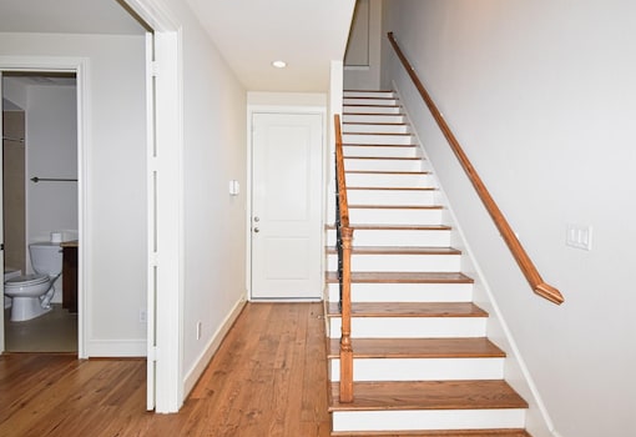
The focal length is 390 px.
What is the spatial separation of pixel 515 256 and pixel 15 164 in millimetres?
5081

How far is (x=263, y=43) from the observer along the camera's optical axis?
9.60 ft

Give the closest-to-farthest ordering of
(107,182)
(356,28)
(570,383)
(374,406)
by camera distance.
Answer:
(570,383)
(374,406)
(107,182)
(356,28)

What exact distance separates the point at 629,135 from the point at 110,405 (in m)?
2.94

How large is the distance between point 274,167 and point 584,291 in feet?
11.5

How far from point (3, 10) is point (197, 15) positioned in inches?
51.4

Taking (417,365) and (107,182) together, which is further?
(107,182)

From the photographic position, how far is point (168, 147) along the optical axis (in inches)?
88.2

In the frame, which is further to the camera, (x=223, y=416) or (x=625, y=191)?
(x=223, y=416)

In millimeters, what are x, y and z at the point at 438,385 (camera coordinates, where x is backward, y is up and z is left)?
(-2225, -941, -687)

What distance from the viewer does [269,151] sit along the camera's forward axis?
15.0 ft

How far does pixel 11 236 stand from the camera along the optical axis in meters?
4.43

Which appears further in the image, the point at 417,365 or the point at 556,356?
the point at 417,365

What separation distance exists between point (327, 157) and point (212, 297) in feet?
6.68

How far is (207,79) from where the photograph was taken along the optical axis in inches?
113

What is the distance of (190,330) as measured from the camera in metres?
2.58

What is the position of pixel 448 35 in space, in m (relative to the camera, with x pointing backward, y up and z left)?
(-3.26, 1.57, -1.12)

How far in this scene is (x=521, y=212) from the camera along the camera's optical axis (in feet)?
6.86

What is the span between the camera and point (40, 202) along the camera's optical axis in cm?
455

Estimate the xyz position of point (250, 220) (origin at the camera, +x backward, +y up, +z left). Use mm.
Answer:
(-4601, -16, 776)

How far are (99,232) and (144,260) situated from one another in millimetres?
389

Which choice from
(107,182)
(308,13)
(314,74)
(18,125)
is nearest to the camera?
(308,13)

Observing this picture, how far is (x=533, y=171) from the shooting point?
197cm
